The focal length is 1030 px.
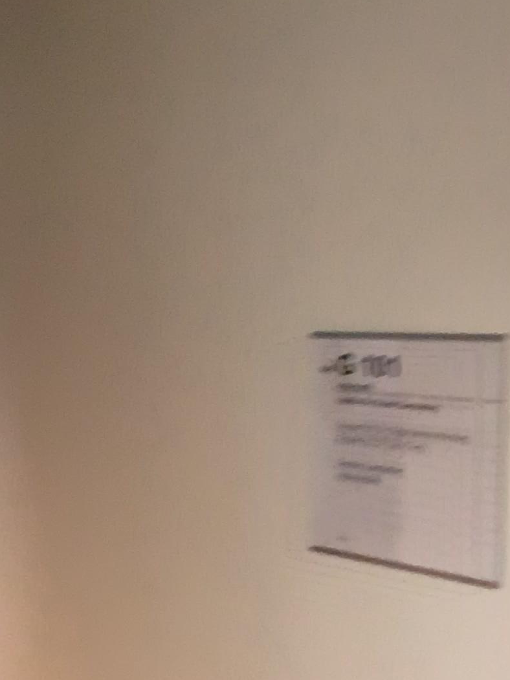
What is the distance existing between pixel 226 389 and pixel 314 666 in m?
0.30

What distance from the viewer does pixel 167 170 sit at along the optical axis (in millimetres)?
1143

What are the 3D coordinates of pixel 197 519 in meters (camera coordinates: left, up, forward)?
(0.06, -0.20, 1.12)

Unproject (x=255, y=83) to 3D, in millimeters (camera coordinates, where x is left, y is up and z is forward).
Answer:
(-1, 254, 1045)

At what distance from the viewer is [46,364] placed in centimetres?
134

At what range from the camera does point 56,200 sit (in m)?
1.31

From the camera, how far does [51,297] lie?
4.34 ft

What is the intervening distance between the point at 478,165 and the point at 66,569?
760 mm

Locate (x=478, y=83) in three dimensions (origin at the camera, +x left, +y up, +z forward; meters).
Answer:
(-0.19, 0.21, 0.87)

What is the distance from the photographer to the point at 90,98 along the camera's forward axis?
125 centimetres

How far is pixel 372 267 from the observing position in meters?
0.95

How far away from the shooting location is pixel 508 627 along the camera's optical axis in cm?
85

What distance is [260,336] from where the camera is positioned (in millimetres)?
1043

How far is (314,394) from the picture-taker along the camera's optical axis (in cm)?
99
